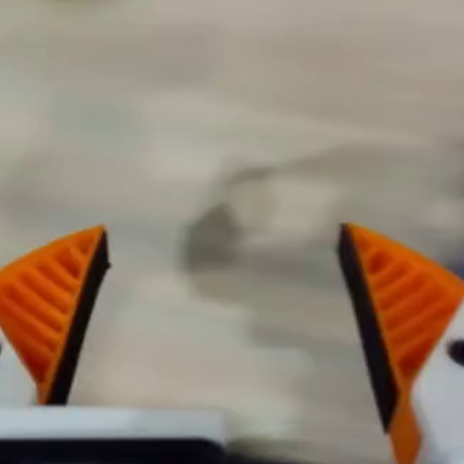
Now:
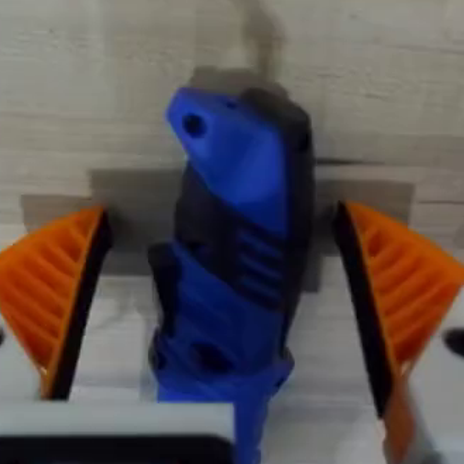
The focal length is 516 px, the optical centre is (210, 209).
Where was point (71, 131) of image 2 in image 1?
[418, 79]
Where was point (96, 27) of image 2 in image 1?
[445, 28]
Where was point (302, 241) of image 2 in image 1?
out of view
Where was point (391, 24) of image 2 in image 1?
out of view
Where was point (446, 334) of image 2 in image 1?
on the gripper
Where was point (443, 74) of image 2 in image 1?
out of view
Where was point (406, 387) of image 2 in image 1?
on the gripper
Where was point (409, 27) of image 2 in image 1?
out of view
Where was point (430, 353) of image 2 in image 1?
on the gripper
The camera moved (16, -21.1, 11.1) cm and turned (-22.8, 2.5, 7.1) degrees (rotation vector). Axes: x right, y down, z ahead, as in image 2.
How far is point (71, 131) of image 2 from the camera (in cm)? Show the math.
In image 1: (418, 79)
Lens distortion: small
Without the rotation = (418, 79) rotated by (22.8, -2.5, -7.1) degrees = (399, -205)
Shift in y = -205 - 131 = -336 px
Pixels from centre = -205 - 209 = -414 px
Depth = (focal length * move down - pixels from centre * move ahead) / shift = (516 * (-21.1) - (-414) * 11.1) / (-336) = (-10887.6 - (-4595.4)) / (-336) = -6292.2 / (-336) = 18.7 cm
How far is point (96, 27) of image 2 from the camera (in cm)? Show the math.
In image 1: (445, 28)
Lens distortion: small
Without the rotation = (445, 28) rotated by (22.8, -2.5, -7.1) degrees = (435, -288)
Shift in x = 435 - 96 = 339 px
Pixels from centre = 435 - 210 = 225 px
Depth = (focal length * move right - pixels from centre * move ahead) / shift = (516 * 16 - 225 * 11.1) / 339 = (8256 - 2497.5) / 339 = 5758.5 / 339 = 17.0 cm
